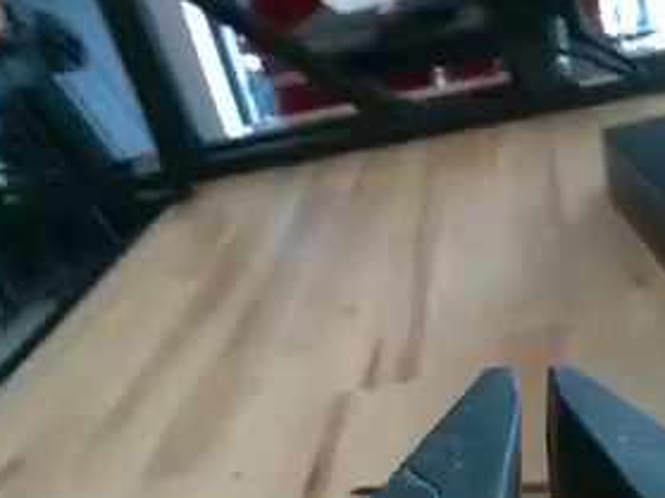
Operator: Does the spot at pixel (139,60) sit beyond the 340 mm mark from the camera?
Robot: yep
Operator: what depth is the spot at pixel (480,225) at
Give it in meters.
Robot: 0.509 m or so.
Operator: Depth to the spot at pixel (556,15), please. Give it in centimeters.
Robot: Depth: 66.9 cm.
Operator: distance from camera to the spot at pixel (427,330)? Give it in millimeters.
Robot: The depth is 414 mm.
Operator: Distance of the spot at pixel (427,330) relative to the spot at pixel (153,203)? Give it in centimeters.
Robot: Roughly 43.6 cm in a straight line.
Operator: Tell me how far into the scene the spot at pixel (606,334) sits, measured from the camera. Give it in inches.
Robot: I'd say 14.2 in.
